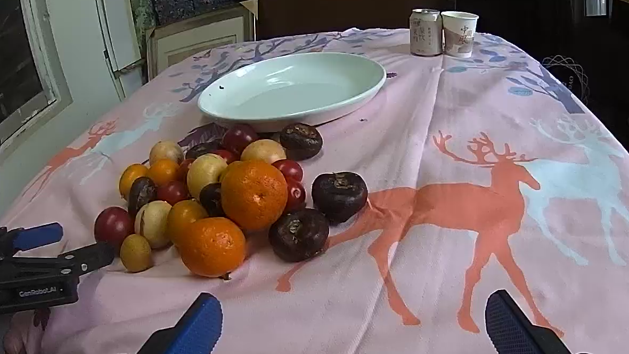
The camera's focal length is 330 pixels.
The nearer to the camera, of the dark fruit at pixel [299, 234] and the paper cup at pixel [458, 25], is the dark fruit.
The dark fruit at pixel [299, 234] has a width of 42 mm.
